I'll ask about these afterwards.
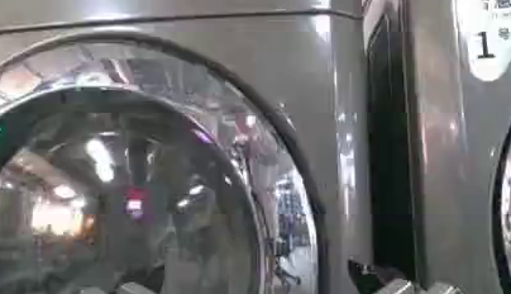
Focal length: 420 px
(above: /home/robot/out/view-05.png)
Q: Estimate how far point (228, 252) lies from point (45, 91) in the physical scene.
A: 13.0 inches.
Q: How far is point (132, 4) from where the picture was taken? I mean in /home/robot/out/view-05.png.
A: 22.1 inches.
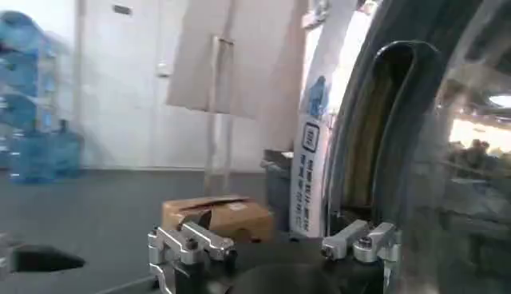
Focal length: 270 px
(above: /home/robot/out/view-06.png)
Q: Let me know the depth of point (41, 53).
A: 93.5 inches.
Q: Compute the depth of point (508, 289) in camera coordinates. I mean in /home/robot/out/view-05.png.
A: 19.0 inches.
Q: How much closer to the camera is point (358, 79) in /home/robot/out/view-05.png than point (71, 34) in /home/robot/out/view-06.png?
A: 84.6 inches.
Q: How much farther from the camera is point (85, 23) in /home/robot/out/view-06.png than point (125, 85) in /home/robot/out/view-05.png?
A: 85.8 inches.
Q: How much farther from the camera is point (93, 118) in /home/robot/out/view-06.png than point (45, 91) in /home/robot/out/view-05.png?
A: 89.3 inches.
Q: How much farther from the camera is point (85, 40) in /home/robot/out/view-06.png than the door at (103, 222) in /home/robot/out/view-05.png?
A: 86.8 inches.
